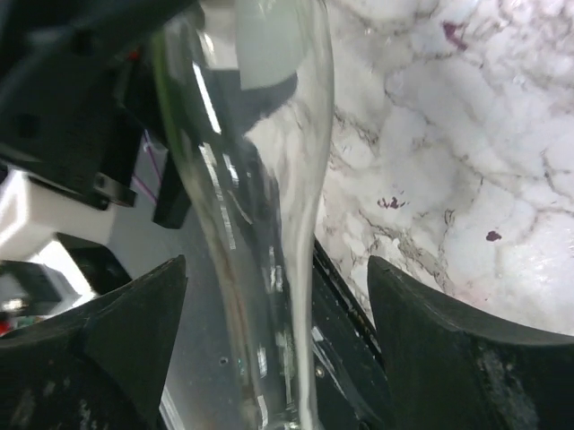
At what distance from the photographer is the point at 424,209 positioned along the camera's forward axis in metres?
0.283

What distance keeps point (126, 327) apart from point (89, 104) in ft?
0.339

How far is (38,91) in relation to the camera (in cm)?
10.8

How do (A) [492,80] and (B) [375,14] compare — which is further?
(B) [375,14]

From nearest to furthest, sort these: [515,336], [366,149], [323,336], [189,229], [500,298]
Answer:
[515,336], [500,298], [366,149], [323,336], [189,229]

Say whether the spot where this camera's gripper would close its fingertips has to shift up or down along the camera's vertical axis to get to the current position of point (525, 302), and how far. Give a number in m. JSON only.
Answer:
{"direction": "down", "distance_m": 0.041}

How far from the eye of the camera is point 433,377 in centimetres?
8.0

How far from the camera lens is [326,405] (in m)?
0.393

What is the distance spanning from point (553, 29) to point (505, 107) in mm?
49

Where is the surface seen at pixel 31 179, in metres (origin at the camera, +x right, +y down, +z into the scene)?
(-0.105, -0.015, 0.141)

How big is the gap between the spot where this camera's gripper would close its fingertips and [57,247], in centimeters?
9.5

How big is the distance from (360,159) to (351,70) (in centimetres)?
7.8

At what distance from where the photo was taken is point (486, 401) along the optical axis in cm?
6.1

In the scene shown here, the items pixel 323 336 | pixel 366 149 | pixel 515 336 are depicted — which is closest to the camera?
pixel 515 336

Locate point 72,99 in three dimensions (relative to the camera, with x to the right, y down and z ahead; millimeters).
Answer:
(-74, -40, 118)

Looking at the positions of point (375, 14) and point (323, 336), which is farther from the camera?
point (323, 336)

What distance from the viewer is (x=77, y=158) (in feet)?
0.478

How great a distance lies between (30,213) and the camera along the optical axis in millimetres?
142

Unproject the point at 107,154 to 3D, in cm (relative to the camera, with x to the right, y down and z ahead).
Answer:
(-9.5, -3.3, 18.1)

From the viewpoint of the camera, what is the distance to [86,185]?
6.01 inches

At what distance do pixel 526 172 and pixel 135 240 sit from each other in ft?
2.094

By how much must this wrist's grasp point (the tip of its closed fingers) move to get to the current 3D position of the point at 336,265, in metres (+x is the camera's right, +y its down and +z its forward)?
(0.053, 0.029, 0.205)

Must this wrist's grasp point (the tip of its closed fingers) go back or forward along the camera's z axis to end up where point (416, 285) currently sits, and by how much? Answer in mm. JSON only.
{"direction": "back", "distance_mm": 45}

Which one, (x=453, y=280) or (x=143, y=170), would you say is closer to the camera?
(x=453, y=280)

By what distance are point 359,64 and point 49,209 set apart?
256 mm

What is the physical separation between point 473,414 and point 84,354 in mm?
81

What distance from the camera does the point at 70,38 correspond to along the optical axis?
4.27 inches
